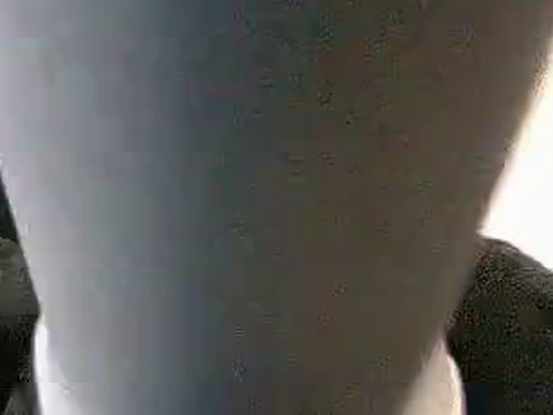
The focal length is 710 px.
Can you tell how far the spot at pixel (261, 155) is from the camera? It's about 5 centimeters away.
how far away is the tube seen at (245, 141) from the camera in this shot It's about 4 centimeters away.
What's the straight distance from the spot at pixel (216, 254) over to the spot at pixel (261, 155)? My estimate is 1 centimeter.
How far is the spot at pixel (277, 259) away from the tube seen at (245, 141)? Around 1 centimeter.
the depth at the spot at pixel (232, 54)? Roughly 4 centimeters from the viewpoint.
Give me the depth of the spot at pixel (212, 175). 5 centimeters from the camera.
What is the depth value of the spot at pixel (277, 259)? The spot at pixel (277, 259) sits about 5 centimeters away.
